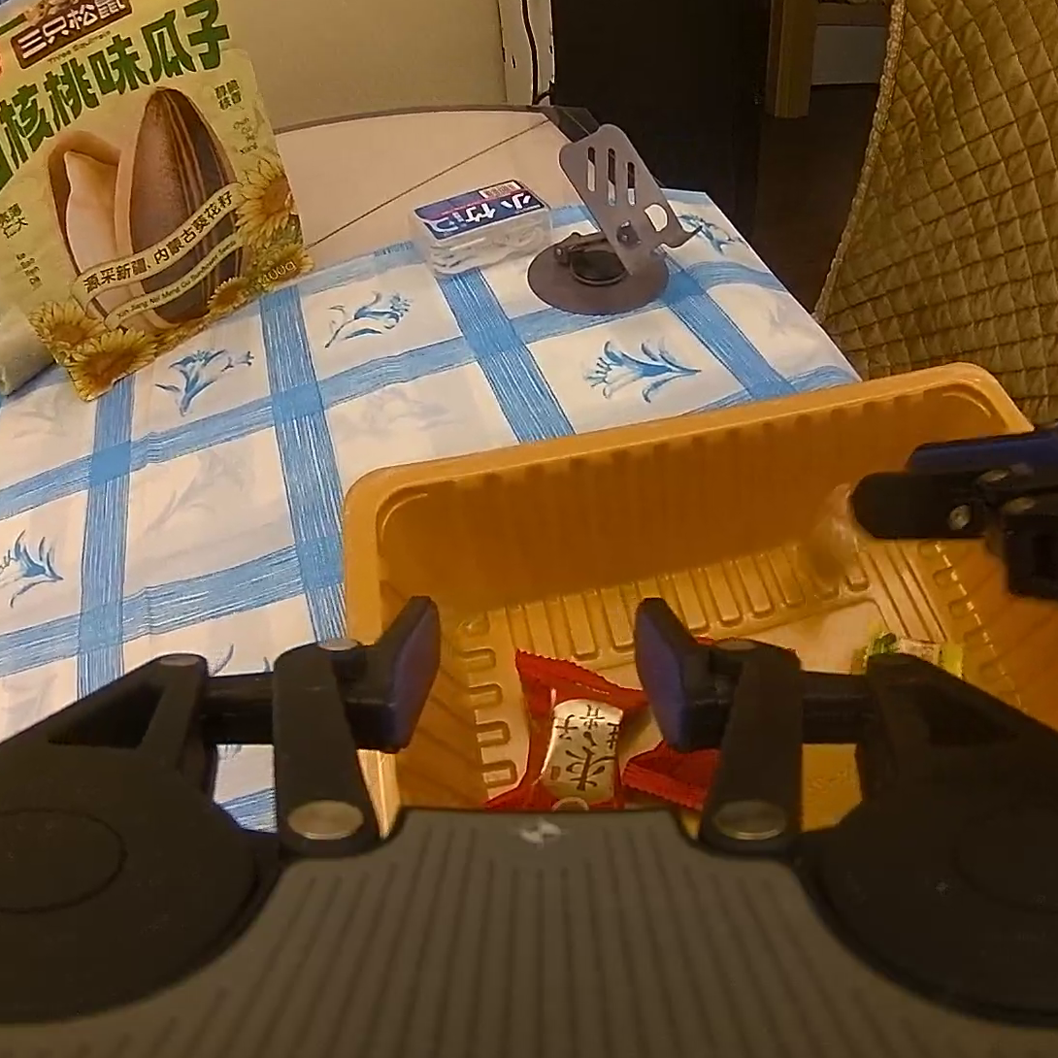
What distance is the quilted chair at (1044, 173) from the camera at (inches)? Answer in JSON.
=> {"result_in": 20.7}
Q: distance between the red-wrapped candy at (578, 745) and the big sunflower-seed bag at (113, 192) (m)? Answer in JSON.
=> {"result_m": 0.378}
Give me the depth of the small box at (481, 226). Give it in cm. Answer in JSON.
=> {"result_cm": 44.8}
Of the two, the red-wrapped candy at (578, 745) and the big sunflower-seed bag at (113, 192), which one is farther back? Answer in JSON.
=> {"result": "big sunflower-seed bag"}
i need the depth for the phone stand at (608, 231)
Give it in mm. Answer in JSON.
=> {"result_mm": 391}
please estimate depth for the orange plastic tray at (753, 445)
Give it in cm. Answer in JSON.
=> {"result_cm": 27.0}
